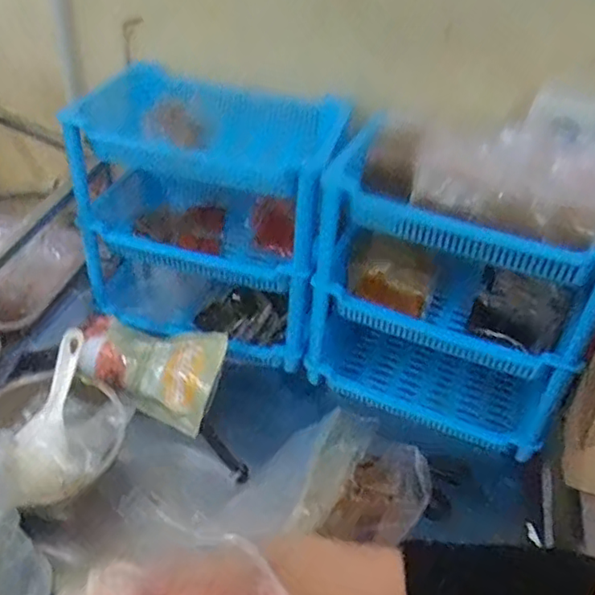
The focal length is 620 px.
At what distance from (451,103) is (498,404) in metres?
0.453

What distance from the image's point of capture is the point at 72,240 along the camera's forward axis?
0.872 meters

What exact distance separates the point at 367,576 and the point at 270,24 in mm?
631

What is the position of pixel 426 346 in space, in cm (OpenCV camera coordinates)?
(14.9, 5.6, 71.2)

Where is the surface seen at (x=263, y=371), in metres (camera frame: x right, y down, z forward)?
(-0.048, 0.103, 0.860)

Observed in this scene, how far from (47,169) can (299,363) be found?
1.787ft

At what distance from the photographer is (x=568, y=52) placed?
2.157 feet

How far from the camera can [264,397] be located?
86.8cm

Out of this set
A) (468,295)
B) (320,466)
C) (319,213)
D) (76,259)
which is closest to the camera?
(320,466)

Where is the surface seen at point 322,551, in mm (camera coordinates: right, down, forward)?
(16, 168, 409)

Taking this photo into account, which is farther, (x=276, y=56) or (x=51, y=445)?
(x=276, y=56)

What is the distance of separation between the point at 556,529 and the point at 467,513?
0.098 m

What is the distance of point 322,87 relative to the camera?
2.633 feet

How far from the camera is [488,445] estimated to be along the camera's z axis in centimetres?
74.8

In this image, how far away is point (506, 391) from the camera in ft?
2.293

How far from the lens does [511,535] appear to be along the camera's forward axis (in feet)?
2.269

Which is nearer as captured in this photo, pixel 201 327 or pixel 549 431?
pixel 549 431

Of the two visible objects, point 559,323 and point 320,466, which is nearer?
point 320,466

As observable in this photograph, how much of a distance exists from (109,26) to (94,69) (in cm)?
6.8

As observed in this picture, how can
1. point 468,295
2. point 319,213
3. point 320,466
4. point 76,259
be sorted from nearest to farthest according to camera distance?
point 320,466 < point 319,213 < point 468,295 < point 76,259

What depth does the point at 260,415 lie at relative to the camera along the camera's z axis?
0.877 metres

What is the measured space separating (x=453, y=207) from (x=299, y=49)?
0.967 ft

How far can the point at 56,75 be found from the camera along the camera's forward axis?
86.6cm
